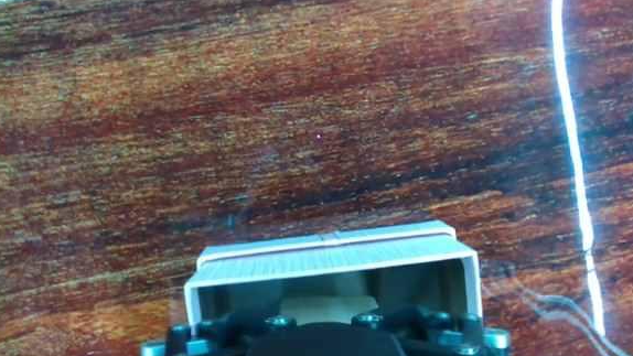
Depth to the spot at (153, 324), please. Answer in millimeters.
About 323 millimeters.

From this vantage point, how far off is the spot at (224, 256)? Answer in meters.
0.293 meters.

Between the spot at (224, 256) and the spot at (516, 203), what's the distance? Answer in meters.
0.194 meters

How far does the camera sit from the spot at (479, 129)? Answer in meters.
0.325 meters from the camera.

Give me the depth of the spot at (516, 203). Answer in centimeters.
Its depth is about 33.1 centimeters.

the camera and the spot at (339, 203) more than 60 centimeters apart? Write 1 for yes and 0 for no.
0

